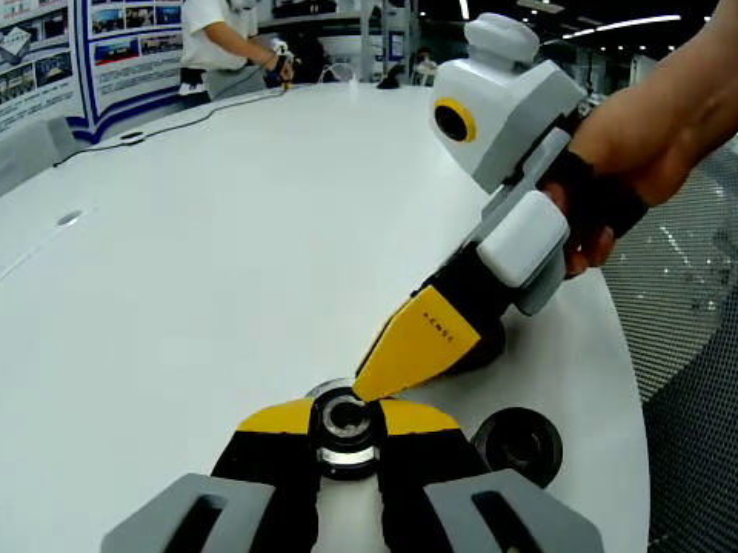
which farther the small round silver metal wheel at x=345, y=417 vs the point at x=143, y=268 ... The point at x=143, y=268.
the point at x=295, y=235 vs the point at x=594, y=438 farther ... The point at x=295, y=235.
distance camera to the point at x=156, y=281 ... 21.1 centimetres.
